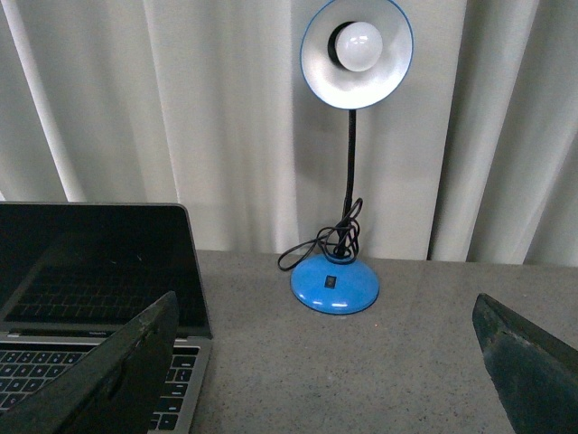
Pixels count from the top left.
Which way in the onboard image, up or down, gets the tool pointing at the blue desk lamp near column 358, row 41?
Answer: up
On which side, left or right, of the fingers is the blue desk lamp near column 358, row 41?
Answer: right
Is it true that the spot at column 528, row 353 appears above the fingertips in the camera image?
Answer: no
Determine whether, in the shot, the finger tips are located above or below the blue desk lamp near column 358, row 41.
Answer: below
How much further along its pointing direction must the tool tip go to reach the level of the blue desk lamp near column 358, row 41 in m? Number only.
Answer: 0.343
